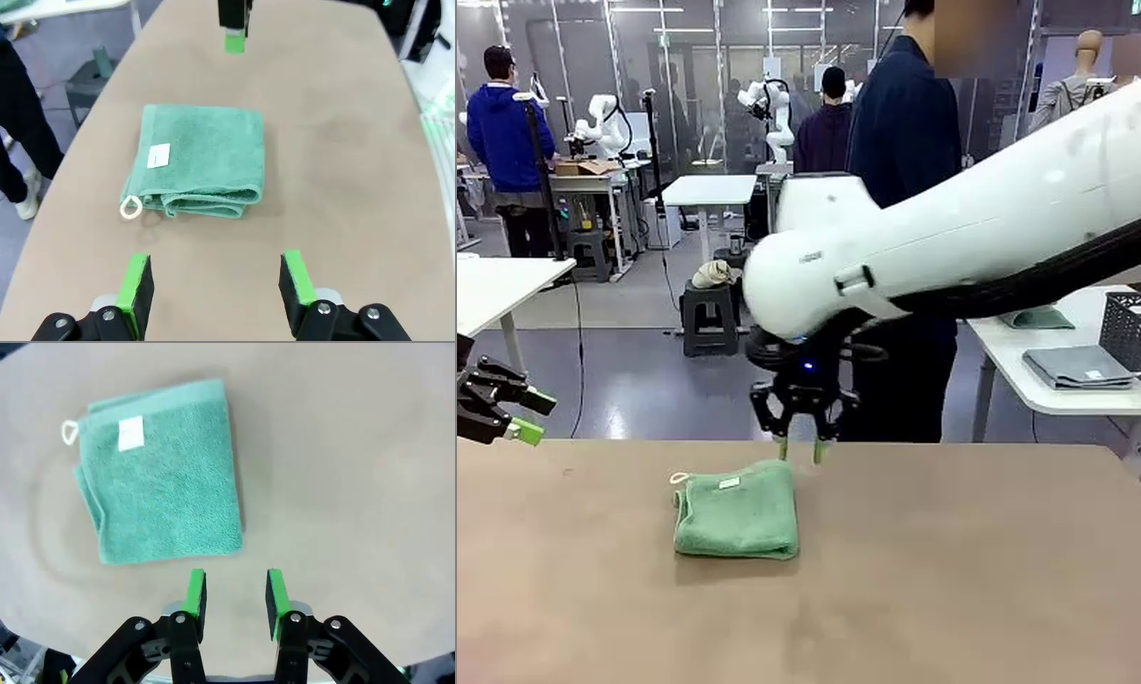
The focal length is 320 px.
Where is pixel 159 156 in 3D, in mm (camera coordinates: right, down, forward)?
(-90, -18, 418)

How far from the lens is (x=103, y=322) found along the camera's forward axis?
8.7cm

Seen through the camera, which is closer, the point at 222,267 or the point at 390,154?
the point at 222,267

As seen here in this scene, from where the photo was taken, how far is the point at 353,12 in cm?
75.7

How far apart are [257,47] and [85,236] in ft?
1.60

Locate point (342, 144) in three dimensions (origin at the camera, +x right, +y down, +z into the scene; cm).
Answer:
(17.9, -4.1, 47.1)

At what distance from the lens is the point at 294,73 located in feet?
1.88

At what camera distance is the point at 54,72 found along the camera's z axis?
6.864ft

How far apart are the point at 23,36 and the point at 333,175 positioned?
3.40 m

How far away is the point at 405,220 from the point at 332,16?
58.0 centimetres

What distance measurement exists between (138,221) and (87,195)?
3.62 inches

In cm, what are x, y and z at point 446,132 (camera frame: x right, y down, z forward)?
(56.7, -10.3, 68.5)

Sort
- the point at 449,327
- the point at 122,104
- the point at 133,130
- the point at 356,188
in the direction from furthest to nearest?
the point at 122,104 → the point at 133,130 → the point at 356,188 → the point at 449,327

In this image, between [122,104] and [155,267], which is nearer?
[155,267]

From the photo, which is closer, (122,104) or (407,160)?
(407,160)

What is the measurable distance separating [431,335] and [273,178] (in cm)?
30.1

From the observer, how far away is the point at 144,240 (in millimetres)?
380

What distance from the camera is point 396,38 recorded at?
1874 millimetres

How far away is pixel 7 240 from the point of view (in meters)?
1.30

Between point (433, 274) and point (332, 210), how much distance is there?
170mm

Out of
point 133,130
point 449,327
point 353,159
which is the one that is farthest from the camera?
point 133,130

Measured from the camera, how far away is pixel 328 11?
74.8 cm

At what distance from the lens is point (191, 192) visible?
383 mm
